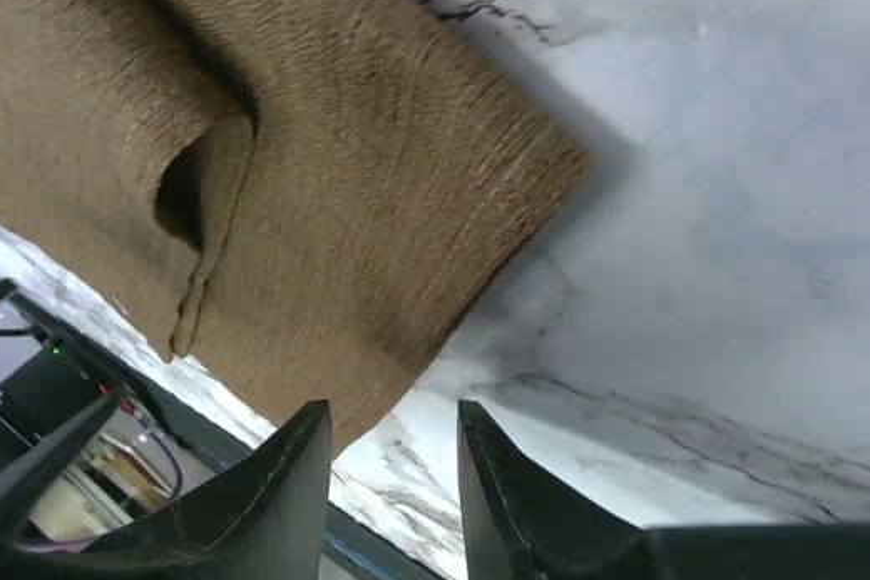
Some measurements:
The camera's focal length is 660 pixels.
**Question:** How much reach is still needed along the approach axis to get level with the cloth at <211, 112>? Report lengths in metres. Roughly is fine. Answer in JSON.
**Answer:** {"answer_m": 0.02}

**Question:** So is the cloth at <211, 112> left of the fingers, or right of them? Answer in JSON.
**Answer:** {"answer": "left"}

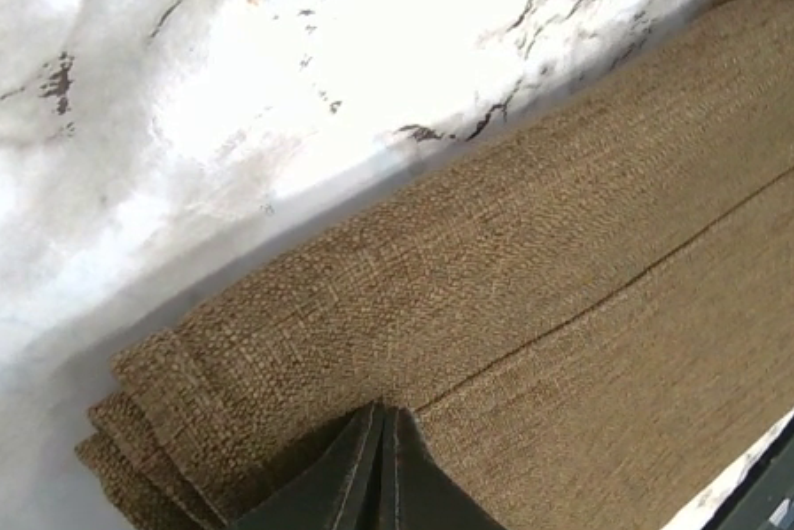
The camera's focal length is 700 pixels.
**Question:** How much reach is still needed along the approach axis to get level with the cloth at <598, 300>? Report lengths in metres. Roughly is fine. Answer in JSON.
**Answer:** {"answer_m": 0.04}

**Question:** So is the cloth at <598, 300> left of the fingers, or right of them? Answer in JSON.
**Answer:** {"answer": "right"}

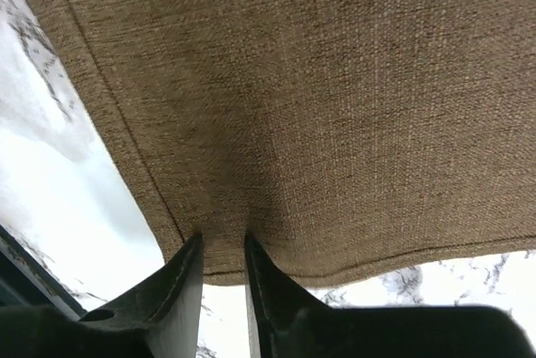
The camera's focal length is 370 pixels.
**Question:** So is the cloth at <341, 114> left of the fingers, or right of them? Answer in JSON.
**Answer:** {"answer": "right"}

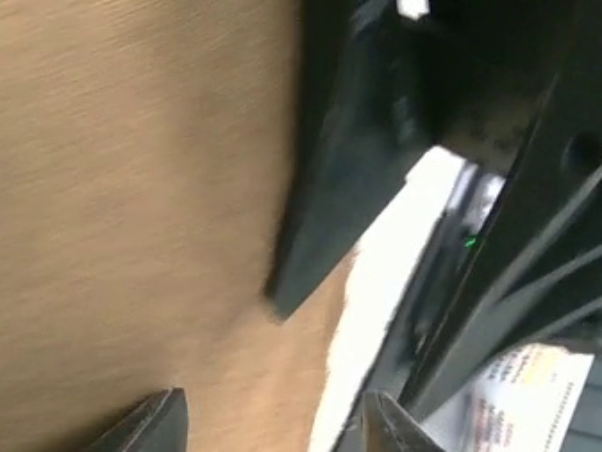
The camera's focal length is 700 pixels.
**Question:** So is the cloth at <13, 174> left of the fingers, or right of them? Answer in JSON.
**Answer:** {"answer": "left"}

